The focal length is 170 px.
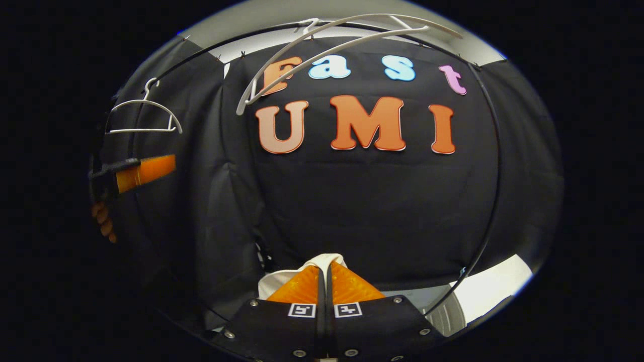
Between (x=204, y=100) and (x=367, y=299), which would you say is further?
(x=204, y=100)

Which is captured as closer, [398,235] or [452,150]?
[452,150]

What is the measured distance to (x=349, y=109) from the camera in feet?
2.390

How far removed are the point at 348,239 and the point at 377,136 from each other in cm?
66.4

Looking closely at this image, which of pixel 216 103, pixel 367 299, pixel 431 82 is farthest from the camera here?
pixel 216 103

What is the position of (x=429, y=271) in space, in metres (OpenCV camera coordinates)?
(0.759, 0.699, 0.793)

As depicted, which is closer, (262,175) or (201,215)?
(201,215)

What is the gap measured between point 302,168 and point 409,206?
2.063 ft

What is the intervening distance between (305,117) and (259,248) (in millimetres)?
1067

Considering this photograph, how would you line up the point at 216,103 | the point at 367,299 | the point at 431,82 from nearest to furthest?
the point at 367,299
the point at 431,82
the point at 216,103

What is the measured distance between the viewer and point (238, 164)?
36.94 inches

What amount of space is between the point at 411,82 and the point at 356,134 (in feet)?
1.659

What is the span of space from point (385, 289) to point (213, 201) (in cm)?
135.4

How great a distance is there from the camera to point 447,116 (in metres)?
0.598

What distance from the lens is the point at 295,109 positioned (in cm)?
79.2

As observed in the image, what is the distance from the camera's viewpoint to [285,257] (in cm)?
107.5

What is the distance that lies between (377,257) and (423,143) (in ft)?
2.612

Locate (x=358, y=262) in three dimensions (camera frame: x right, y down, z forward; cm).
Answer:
(22.9, 56.7, 91.1)

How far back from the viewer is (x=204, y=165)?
741 millimetres

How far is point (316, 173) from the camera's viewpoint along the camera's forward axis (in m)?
0.853

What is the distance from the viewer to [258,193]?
1044 mm

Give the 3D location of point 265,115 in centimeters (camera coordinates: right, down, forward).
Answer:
(-35.0, -47.9, 84.5)

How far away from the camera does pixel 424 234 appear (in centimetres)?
75.6
